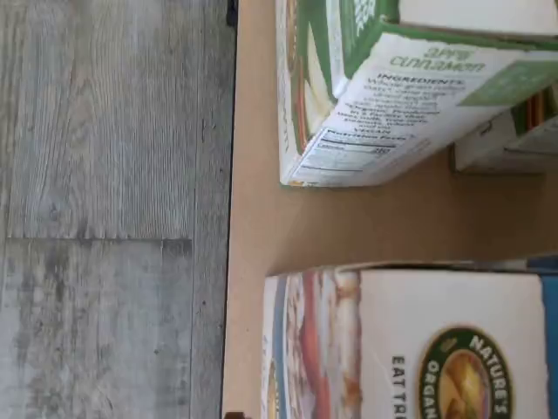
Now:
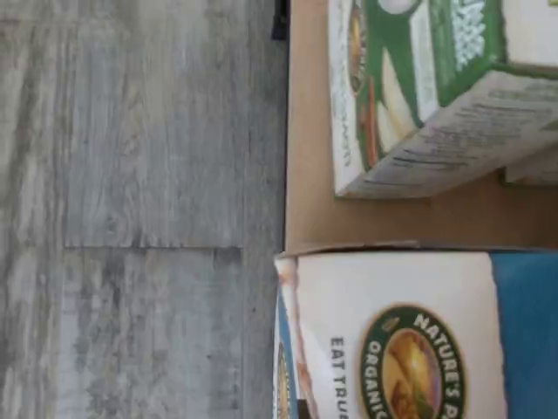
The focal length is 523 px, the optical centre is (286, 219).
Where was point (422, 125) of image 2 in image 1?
[336, 101]
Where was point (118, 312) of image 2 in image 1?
[61, 305]
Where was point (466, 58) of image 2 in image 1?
[362, 22]
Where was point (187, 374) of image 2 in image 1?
[132, 369]
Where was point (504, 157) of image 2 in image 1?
[434, 139]
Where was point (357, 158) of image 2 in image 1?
[292, 142]
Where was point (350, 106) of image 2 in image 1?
[288, 89]
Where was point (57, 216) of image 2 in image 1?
[0, 205]
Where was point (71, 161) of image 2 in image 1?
[15, 148]
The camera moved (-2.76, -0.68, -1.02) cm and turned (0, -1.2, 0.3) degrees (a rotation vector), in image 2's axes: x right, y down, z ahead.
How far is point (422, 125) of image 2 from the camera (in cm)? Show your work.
In image 1: (336, 101)
Lens distortion: small
Corrected for the turn = (336, 101) rotated by (0, 1.2, -0.3) degrees = (346, 100)
Parallax in x = 346 - 422 = -76 px
Pixels from centre = 346 - 286 = 60 px
Depth = (focal length * move right - pixels from centre * move ahead) / parallax = (523 * (-2.76) - 60 * (-1.02)) / (-76) = (-1443.48 - (-61.2)) / (-76) = -1382.28 / (-76) = 18.2 cm
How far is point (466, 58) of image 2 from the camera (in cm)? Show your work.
In image 1: (362, 22)
Lens distortion: small
Corrected for the turn = (362, 22) rotated by (0, 1.2, -0.3) degrees = (372, 21)
Parallax in x = 372 - 466 = -94 px
Pixels from centre = 372 - 286 = 86 px
Depth = (focal length * move right - pixels from centre * move ahead) / parallax = (523 * (-2.76) - 86 * (-1.02)) / (-94) = (-1443.48 - (-87.72)) / (-94) = -1355.76 / (-94) = 14.4 cm
